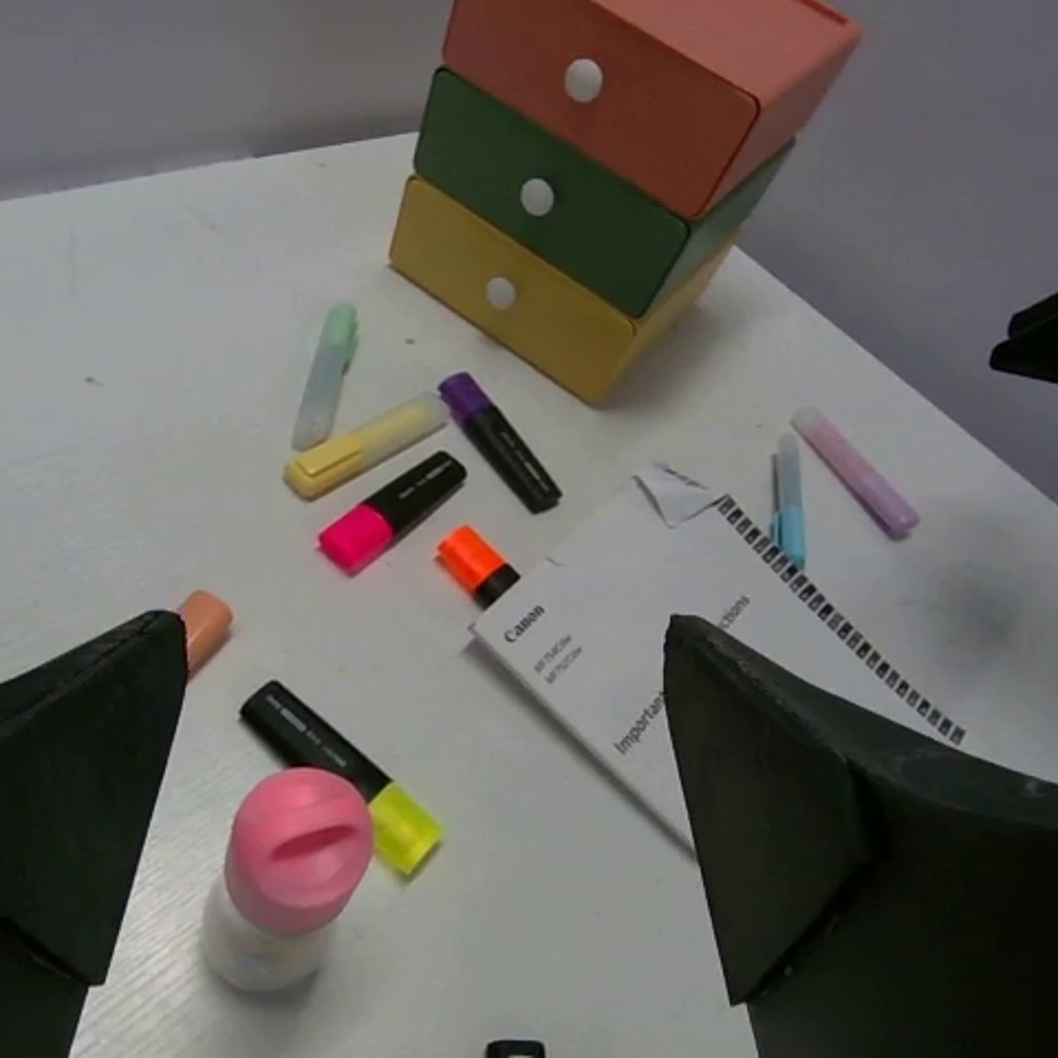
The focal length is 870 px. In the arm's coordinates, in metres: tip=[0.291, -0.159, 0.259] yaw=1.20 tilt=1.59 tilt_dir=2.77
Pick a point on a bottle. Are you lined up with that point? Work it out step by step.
Bottle: at (303, 832)
Going straight down, the gripper lands at: (301, 880)
Error right in the picture ~ -0.002 m
Error up in the picture ~ 0.011 m
Picture right, in the arm's axes = (cos(yaw), sin(yaw)) = (cos(1.20), sin(1.20)) = (0.362, 0.932)
Picture up, in the arm's axes = (-sin(yaw), cos(yaw)) = (-0.932, 0.362)
Move = error right * picture right + error up * picture up = -0.002 * (0.362, 0.932) + 0.011 * (-0.932, 0.362) = (-0.011, 0.002) m
New position = tip + move = (0.291, -0.159) + (-0.011, 0.002) = (0.280, -0.157) m
Distance to move = sqrt((-0.011)**2 + 0.002**2) = 0.011 m
Lined up (within 0.02 m)? 0.011 < 0.02, so yes
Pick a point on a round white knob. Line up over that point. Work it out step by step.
Round white knob: at (583, 76)
Going straight down, the gripper lands at: (301, 880)
Error right in the picture ~ 0.091 m
Error up in the picture ~ 0.409 m
Picture right, in the arm's axes = (cos(yaw), sin(yaw)) = (cos(1.20), sin(1.20)) = (0.362, 0.932)
Picture up, in the arm's axes = (-sin(yaw), cos(yaw)) = (-0.932, 0.362)
Move = error right * picture right + error up * picture up = 0.091 * (0.362, 0.932) + 0.409 * (-0.932, 0.362) = (-0.348, 0.233) m
New position = tip + move = (0.291, -0.159) + (-0.348, 0.233) = (-0.057, 0.074) m
Distance to move = sqrt((-0.348)**2 + 0.233**2) = 0.419 m
Lined up already (within 0.02 m)? 0.419 >= 0.02, so no
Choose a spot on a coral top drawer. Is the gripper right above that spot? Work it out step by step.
Coral top drawer: at (679, 93)
Going straight down, the gripper lands at: (301, 880)
Error right in the picture ~ 0.137 m
Error up in the picture ~ 0.383 m
Picture right, in the arm's axes = (cos(yaw), sin(yaw)) = (cos(1.20), sin(1.20)) = (0.362, 0.932)
Picture up, in the arm's axes = (-sin(yaw), cos(yaw)) = (-0.932, 0.362)
Move = error right * picture right + error up * picture up = 0.137 * (0.362, 0.932) + 0.383 * (-0.932, 0.362) = (-0.307, 0.266) m
New position = tip + move = (0.291, -0.159) + (-0.307, 0.266) = (-0.016, 0.107) m
Distance to move = sqrt((-0.307)**2 + 0.266**2) = 0.406 m
Lined up (within 0.02 m)? 0.406 >= 0.02, so no
